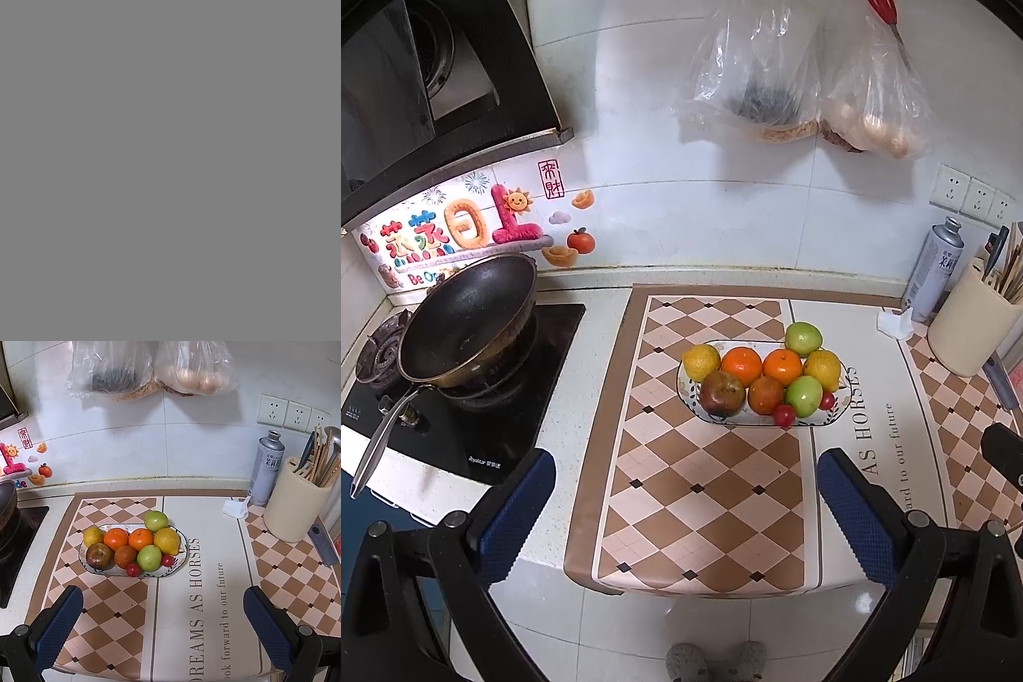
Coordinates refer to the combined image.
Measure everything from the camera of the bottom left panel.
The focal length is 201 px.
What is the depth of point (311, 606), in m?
0.370
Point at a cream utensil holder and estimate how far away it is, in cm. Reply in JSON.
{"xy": [294, 499], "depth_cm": 40.8}
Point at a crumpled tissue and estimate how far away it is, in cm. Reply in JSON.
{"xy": [237, 508], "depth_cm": 58.2}
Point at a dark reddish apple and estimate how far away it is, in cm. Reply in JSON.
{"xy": [99, 555], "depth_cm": 43.8}
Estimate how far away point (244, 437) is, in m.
0.512
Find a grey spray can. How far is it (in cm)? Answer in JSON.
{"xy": [266, 469], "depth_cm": 49.8}
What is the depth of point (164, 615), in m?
0.402
